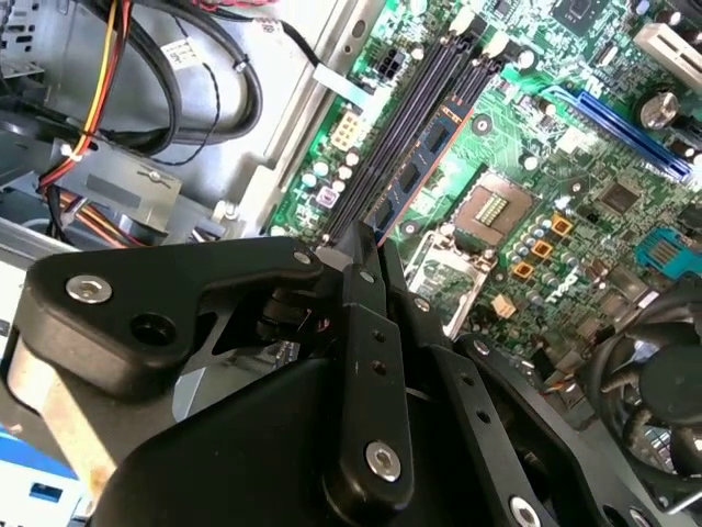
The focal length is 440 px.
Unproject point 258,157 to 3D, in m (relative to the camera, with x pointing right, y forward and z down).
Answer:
(-0.057, 0.270, -0.065)

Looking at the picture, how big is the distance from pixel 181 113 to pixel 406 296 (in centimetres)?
17.2

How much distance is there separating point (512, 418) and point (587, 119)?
215 mm

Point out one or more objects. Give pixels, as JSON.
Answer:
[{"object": "ram", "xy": [422, 165]}]

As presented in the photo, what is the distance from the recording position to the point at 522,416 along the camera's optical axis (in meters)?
0.098

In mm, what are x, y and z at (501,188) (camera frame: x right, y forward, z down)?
(94, 266, -46)

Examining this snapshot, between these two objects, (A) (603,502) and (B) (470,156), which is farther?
(B) (470,156)

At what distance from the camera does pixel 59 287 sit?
0.213ft

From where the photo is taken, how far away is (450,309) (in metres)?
0.312

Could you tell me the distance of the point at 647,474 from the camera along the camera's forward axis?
214 millimetres

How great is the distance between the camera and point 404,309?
0.121 metres

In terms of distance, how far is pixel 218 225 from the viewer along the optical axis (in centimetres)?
27.1

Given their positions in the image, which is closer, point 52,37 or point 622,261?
point 52,37

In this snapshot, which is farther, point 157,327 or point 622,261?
point 622,261

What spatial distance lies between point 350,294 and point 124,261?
0.168 ft

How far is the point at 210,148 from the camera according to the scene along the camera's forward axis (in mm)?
266

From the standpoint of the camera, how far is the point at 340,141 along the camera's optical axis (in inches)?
9.47

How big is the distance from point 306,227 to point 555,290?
7.14 inches
